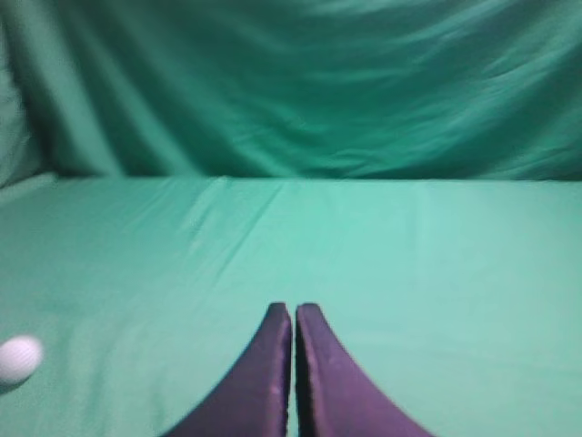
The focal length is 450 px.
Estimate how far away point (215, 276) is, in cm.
54.4
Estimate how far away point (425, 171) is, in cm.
71.1
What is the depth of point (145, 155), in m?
0.891
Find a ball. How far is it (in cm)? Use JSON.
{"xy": [18, 358], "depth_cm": 41.9}
